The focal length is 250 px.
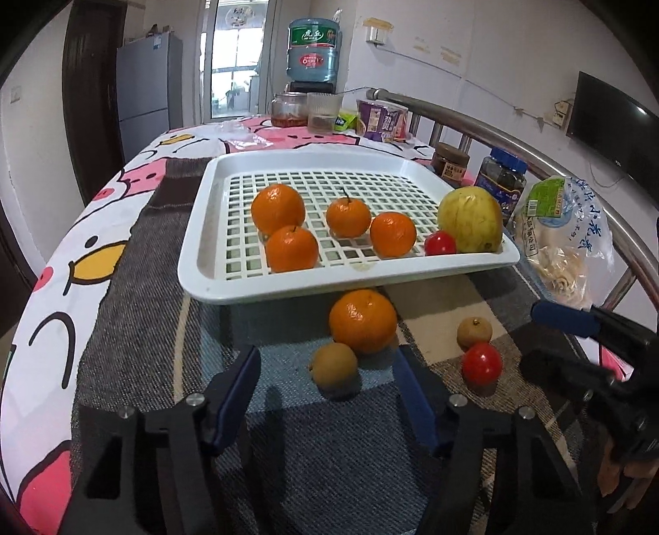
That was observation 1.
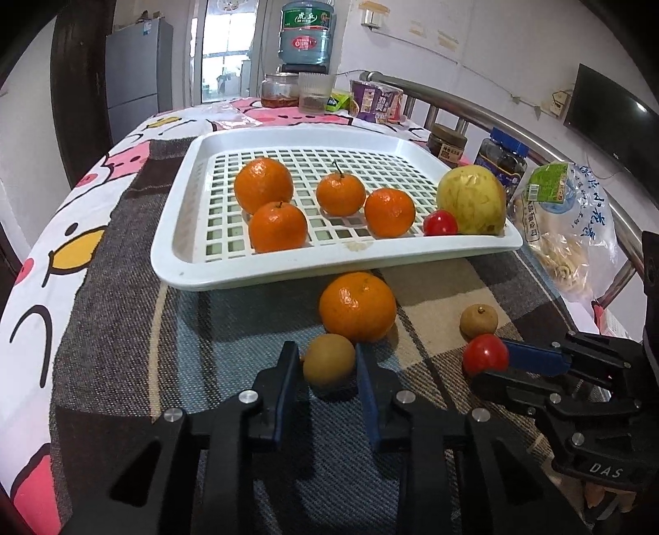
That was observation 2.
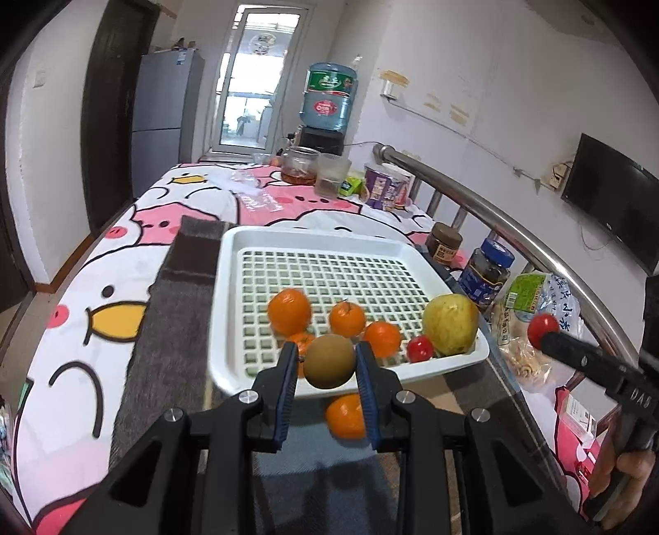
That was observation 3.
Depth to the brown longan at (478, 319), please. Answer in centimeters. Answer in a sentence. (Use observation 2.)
Along the camera's viewing axis, the brown longan at (478, 319) is 13.8 cm out.
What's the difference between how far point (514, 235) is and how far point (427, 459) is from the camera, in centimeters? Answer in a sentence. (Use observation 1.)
Relative to the camera, point (514, 235) is deeper than point (427, 459) by 18.0 cm.
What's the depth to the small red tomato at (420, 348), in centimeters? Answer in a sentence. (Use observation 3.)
The small red tomato at (420, 348) is at a depth of 24.3 cm.
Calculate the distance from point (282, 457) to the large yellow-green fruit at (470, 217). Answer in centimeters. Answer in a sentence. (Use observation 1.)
Measured point to point, point (282, 457) and the large yellow-green fruit at (470, 217) are 22.7 cm apart.
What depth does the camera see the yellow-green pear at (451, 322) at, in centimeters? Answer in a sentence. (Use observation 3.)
The yellow-green pear at (451, 322) sits 24.4 cm from the camera.
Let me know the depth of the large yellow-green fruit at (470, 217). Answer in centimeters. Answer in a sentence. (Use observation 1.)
From the lens, the large yellow-green fruit at (470, 217) is about 19.3 cm away.
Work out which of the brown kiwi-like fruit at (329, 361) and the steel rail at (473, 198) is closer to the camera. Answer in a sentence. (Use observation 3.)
Looking at the brown kiwi-like fruit at (329, 361) and the steel rail at (473, 198), the camera sits closer to the brown kiwi-like fruit.
